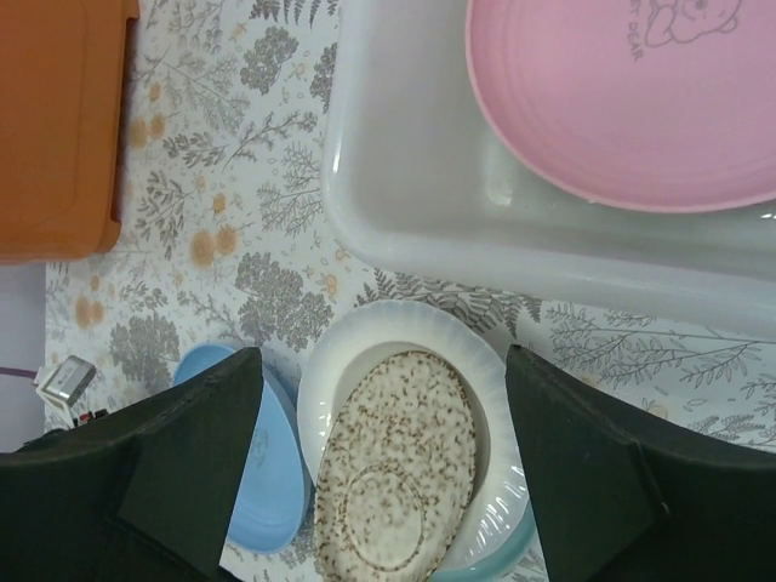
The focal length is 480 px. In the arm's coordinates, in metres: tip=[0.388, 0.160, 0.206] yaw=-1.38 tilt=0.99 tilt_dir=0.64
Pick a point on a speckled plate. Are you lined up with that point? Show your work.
Speckled plate: at (397, 466)
Where the gripper would land, going straight down: (550, 322)
Gap right in the image ≈ -0.093 m
Gap up in the image ≈ -0.101 m
Image right, in the arm's axes = (cos(yaw), sin(yaw)) = (cos(-1.38), sin(-1.38)) = (0.190, -0.982)
Image up, in the arm's axes = (-sin(yaw), cos(yaw)) = (0.982, 0.190)
Move = gap right · image right + gap up · image up = -0.093 · (0.190, -0.982) + (-0.101) · (0.982, 0.190) = (-0.117, 0.072) m
Target = tip + move = (0.388, 0.160) + (-0.117, 0.072) = (0.271, 0.232) m
Length of the move = √((-0.117)² + 0.072²) = 0.137 m
Lined up (within 0.02 m)? 0.137 ≥ 0.02, so no
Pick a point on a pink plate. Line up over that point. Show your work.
Pink plate: at (637, 103)
Where the gripper would land, going straight down: (550, 322)
Gap right in the image ≈ 0.056 m
Gap up in the image ≈ 0.108 m
Image right, in the arm's axes = (cos(yaw), sin(yaw)) = (cos(-1.38), sin(-1.38)) = (0.190, -0.982)
Image up, in the arm's axes = (-sin(yaw), cos(yaw)) = (0.982, 0.190)
Move = gap right · image right + gap up · image up = 0.056 · (0.190, -0.982) + 0.108 · (0.982, 0.190) = (0.117, -0.034) m
Target = tip + move = (0.388, 0.160) + (0.117, -0.034) = (0.505, 0.126) m
Length of the move = √(0.117² + (-0.034)²) = 0.122 m
Lined up before the move (within 0.02 m)? 0.122 ≥ 0.02, so no
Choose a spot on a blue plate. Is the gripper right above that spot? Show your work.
Blue plate: at (273, 496)
Where the gripper would land, going straight down: (550, 322)
Gap right in the image ≈ -0.248 m
Gap up in the image ≈ -0.173 m
Image right, in the arm's axes = (cos(yaw), sin(yaw)) = (cos(-1.38), sin(-1.38)) = (0.190, -0.982)
Image up, in the arm's axes = (-sin(yaw), cos(yaw)) = (0.982, 0.190)
Move = gap right · image right + gap up · image up = -0.248 · (0.190, -0.982) + (-0.173) · (0.982, 0.190) = (-0.217, 0.211) m
Target = tip + move = (0.388, 0.160) + (-0.217, 0.211) = (0.171, 0.371) m
Length of the move = √((-0.217)² + 0.211²) = 0.303 m
Lined up (within 0.02 m)? 0.303 ≥ 0.02, so no
